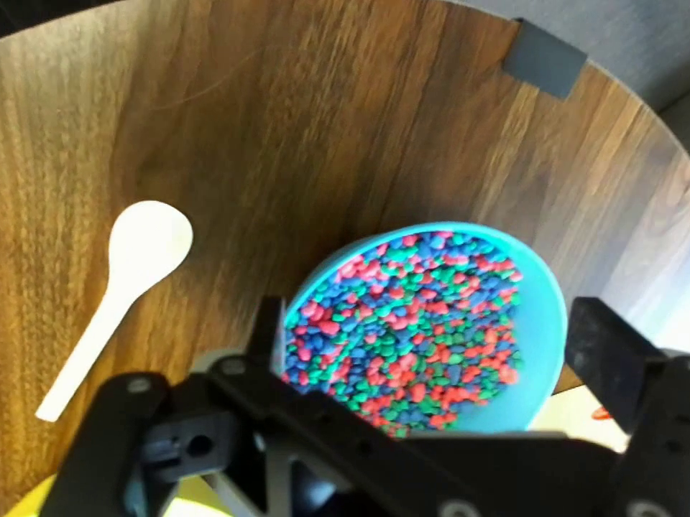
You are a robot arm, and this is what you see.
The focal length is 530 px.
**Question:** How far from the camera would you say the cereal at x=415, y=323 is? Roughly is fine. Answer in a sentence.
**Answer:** The depth of the cereal at x=415, y=323 is 30 cm.

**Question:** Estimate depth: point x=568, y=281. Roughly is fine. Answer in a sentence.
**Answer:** The camera sees point x=568, y=281 at a depth of 37 cm.

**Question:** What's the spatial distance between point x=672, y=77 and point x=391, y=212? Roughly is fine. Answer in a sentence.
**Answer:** The Euclidean distance from point x=672, y=77 to point x=391, y=212 measures 103 cm.

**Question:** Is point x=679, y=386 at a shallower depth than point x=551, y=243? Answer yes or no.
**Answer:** yes

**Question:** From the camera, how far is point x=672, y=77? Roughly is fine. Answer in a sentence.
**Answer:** The camera sees point x=672, y=77 at a depth of 107 cm.

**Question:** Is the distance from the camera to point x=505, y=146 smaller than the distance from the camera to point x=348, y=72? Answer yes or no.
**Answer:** no

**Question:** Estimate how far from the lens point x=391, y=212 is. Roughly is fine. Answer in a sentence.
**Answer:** Looking through the camera, point x=391, y=212 is about 31 cm away.

